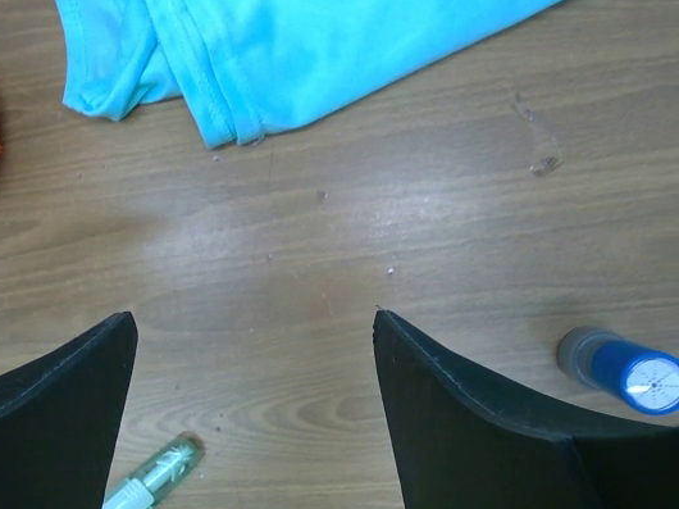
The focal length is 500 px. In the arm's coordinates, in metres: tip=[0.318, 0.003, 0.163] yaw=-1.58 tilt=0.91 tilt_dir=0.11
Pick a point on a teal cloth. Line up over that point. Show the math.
Teal cloth: at (270, 37)
Going straight down, the gripper lands at: (302, 298)
Gap right in the picture ≈ -0.013 m
Gap up in the picture ≈ 0.148 m
Picture right, in the arm's axes = (cos(yaw), sin(yaw)) = (cos(-1.58), sin(-1.58)) = (-0.009, -1.000)
Picture up, in the arm's axes = (-sin(yaw), cos(yaw)) = (1.000, -0.009)
Move = gap right × picture right + gap up × picture up = -0.013 × (-0.009, -1.000) + 0.148 × (1.000, -0.009) = (0.148, 0.012) m
Goal = tip + move = (0.318, 0.003) + (0.148, 0.012) = (0.466, 0.015) m
Distance to move = √(0.148² + 0.012²) = 0.148 m
Lined up already (within 0.02 m)? 0.148 ≥ 0.02, so no
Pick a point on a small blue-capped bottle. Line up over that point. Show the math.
Small blue-capped bottle: at (595, 357)
Going straight down, the gripper lands at: (302, 298)
Gap right in the picture ≈ 0.145 m
Gap up in the picture ≈ -0.028 m
Picture right, in the arm's axes = (cos(yaw), sin(yaw)) = (cos(-1.58), sin(-1.58)) = (-0.009, -1.000)
Picture up, in the arm's axes = (-sin(yaw), cos(yaw)) = (1.000, -0.009)
Move = gap right × picture right + gap up × picture up = 0.145 × (-0.009, -1.000) + (-0.028) × (1.000, -0.009) = (-0.029, -0.145) m
Goal = tip + move = (0.318, 0.003) + (-0.029, -0.145) = (0.289, -0.142) m
Distance to move = √((-0.029)² + (-0.145)²) = 0.148 m
Lined up already (within 0.02 m)? 0.148 ≥ 0.02, so no
